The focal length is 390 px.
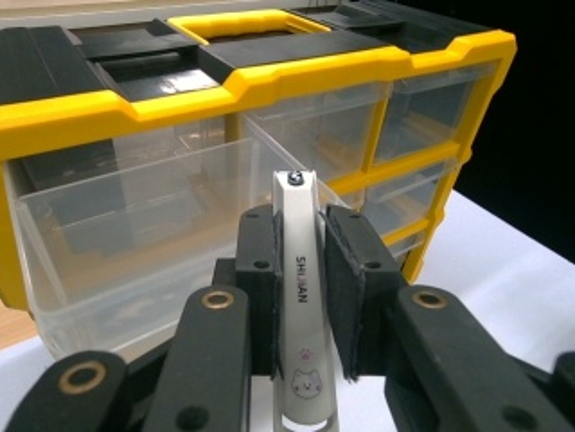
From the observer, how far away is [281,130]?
25.2cm

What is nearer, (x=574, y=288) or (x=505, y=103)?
(x=574, y=288)

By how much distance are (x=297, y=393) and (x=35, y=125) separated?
14.9 cm

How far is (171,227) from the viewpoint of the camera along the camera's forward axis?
0.656 ft

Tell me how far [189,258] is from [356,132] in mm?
159

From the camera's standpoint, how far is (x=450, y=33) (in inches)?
12.55

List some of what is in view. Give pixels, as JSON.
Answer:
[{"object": "pulled-out clear drawer", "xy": [139, 242]}, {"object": "white nail clipper", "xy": [299, 296]}]

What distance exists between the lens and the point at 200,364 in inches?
2.16

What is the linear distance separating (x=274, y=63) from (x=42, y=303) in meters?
0.171

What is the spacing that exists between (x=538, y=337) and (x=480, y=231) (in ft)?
0.633

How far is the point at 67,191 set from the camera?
0.517 feet

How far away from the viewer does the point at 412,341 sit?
6.5cm

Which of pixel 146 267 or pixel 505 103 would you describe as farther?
pixel 505 103

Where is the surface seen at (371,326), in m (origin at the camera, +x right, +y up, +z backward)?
(0.016, -0.021, -0.077)

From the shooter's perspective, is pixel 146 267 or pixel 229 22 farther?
pixel 229 22

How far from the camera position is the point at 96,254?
18.1 centimetres

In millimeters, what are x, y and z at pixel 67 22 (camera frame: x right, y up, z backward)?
(-664, 583, -1122)

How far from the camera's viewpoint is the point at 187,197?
0.643 feet
